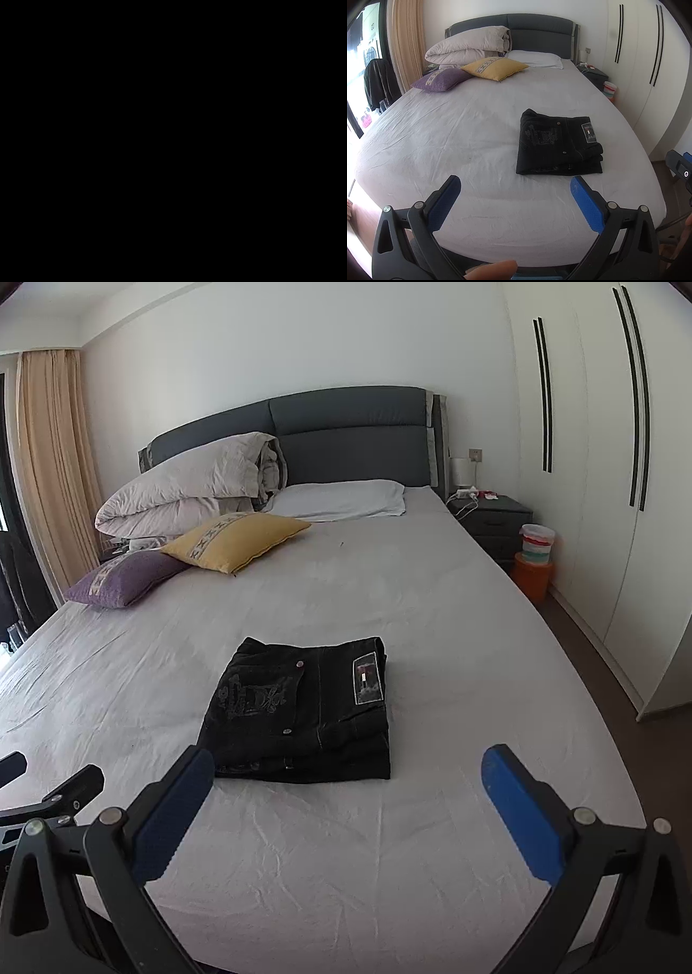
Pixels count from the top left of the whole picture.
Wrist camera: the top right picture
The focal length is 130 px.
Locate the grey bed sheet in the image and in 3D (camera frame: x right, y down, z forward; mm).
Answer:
(468,133), at (-169, -25, 442)

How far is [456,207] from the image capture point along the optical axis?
252 mm

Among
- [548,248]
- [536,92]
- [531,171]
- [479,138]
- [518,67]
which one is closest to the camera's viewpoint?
[548,248]

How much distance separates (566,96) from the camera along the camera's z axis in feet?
2.192

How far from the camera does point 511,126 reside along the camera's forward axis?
469 mm

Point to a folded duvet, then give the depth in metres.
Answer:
[468, 48], 1.172 metres

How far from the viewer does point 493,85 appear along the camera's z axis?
776 millimetres

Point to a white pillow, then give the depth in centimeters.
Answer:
[534,59], 131.6 centimeters

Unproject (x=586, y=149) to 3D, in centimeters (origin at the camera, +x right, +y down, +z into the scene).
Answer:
(19.0, 2.3, 33.0)

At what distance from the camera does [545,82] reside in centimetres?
80.8

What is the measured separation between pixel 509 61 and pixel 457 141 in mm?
854

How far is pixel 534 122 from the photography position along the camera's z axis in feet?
1.254

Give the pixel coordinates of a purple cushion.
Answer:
[442, 79]

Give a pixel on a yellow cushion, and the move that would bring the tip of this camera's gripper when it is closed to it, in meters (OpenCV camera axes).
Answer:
[495, 68], offset (-0.156, -0.563, 0.722)

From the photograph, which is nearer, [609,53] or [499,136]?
[499,136]

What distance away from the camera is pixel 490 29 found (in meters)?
1.107

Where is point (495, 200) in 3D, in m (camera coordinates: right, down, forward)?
(-0.046, 0.130, 0.268)

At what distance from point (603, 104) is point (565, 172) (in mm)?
584

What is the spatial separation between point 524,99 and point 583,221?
22.10 inches

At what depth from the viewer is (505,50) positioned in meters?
1.409

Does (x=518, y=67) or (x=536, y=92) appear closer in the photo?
(x=536, y=92)

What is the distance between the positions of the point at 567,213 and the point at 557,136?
0.681 feet
